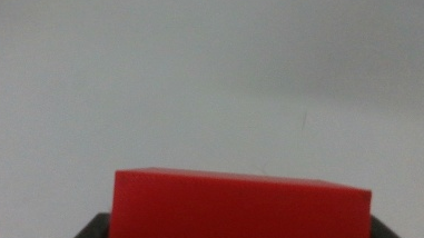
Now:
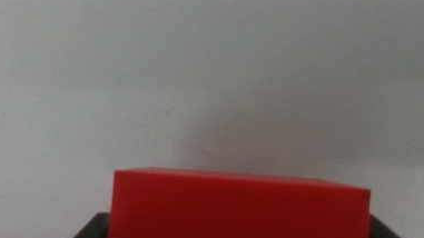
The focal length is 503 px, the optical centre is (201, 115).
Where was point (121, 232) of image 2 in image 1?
on the gripper
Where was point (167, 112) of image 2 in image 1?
out of view
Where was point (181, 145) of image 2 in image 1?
out of view
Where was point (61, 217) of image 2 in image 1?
out of view
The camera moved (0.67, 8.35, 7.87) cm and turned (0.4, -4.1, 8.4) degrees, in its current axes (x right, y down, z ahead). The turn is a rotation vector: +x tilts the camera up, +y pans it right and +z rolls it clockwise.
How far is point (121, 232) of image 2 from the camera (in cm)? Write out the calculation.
Match in image 1: it moves with the camera, so can't triangulate
Depth: about 9.8 cm
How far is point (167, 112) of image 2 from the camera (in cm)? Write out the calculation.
Match in image 1: out of view, so can't triangulate
Depth: about 16.7 cm
